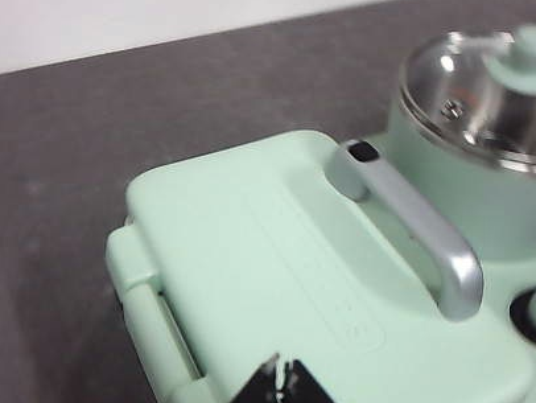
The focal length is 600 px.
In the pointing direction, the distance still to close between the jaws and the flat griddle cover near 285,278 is 22.5cm.
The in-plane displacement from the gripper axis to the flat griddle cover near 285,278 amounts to 0.1cm right and 7.9cm down.
